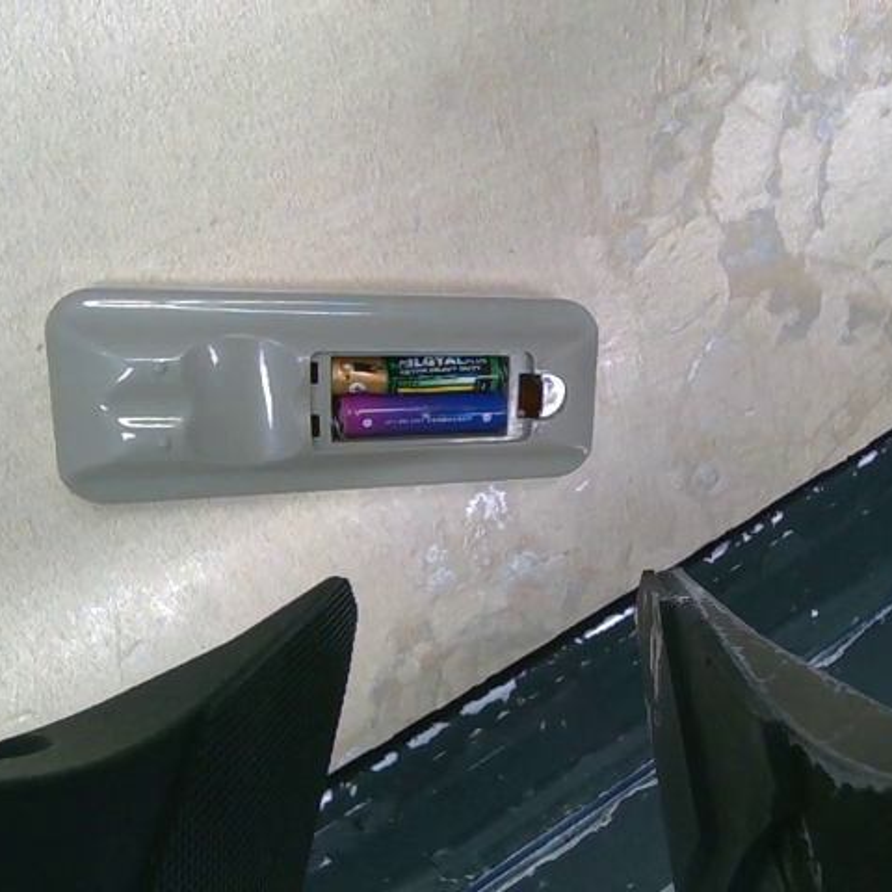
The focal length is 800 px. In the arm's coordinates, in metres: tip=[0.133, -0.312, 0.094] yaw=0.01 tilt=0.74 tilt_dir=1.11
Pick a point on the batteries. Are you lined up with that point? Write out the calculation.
Batteries: pixel (424, 400)
Spot straight below the gripper: (401, 485)
Gap right in the image ≈ 0.001 m
Gap up in the image ≈ 0.026 m
Image right, in the arm's axes = (cos(yaw), sin(yaw)) = (cos(0.01), sin(0.01)) = (1.000, 0.010)
Image up, in the arm's axes = (-sin(yaw), cos(yaw)) = (-0.010, 1.000)
Move = gap right × image right + gap up × image up = 0.001 × (1.000, 0.010) + 0.026 × (-0.010, 1.000) = (0.001, 0.026) m
Target = tip + move = (0.133, -0.312) + (0.001, 0.026) = (0.134, -0.286) m
Distance to move = √(0.001² + 0.026²) = 0.026 m
Lined up (within 0.02 m)? 0.026 ≥ 0.02, so no
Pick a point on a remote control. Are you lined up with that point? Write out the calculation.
Remote control: pixel (175, 400)
Spot straight below the gripper: (401, 485)
Gap right in the image ≈ -0.056 m
Gap up in the image ≈ 0.029 m
Image right, in the arm's axes = (cos(yaw), sin(yaw)) = (cos(0.01), sin(0.01)) = (1.000, 0.010)
Image up, in the arm's axes = (-sin(yaw), cos(yaw)) = (-0.010, 1.000)
Move = gap right × image right + gap up × image up = -0.056 × (1.000, 0.010) + 0.029 × (-0.010, 1.000) = (-0.056, 0.028) m
Target = tip + move = (0.133, -0.312) + (-0.056, 0.028) = (0.077, -0.284) m
Distance to move = √((-0.056)² + 0.028²) = 0.063 m
Lined up (within 0.02 m)? 0.063 ≥ 0.02, so no
